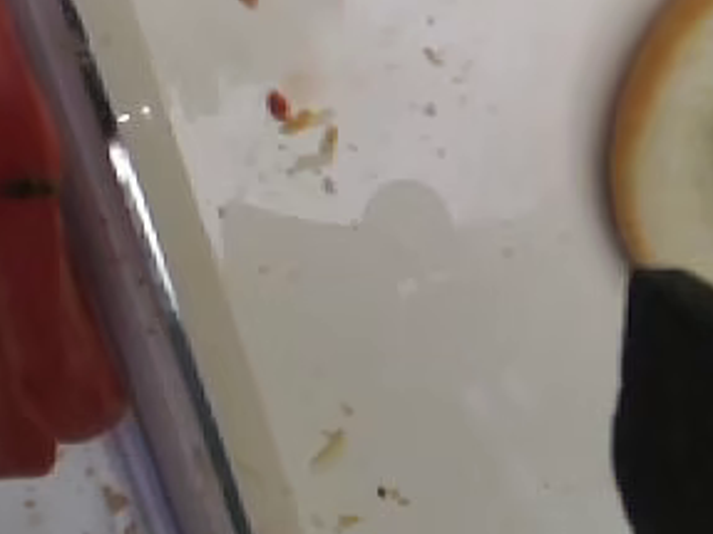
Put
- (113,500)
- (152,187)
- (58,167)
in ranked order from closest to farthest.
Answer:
(58,167), (152,187), (113,500)

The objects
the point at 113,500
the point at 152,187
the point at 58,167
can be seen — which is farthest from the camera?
the point at 113,500

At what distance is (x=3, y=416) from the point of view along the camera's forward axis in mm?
180

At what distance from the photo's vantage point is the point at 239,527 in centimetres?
23.9

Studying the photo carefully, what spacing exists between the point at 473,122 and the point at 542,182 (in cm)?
1.8

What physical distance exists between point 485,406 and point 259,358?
0.04 metres

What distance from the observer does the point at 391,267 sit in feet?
0.74

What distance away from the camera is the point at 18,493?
0.23 meters

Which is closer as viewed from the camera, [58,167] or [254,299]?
[58,167]

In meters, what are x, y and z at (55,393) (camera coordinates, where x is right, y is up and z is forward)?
(-0.042, -0.018, 0.172)

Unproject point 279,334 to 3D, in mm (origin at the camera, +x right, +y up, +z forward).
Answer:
(-14, -12, 226)

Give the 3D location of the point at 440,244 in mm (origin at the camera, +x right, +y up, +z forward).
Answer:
(15, 4, 226)

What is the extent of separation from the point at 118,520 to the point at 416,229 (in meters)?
0.08

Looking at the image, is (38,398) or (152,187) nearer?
(38,398)

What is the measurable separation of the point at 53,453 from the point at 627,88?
11.5 cm

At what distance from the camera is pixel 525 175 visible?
22.5cm

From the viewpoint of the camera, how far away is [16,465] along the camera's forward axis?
0.19m

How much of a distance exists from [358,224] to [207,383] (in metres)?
0.04

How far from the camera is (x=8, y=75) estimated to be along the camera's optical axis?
0.15m

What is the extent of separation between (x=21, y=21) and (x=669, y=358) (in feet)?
0.40

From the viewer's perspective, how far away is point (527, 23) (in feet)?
0.70

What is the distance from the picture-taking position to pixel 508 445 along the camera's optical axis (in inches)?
9.65

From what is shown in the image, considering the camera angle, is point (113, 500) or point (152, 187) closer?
point (152, 187)
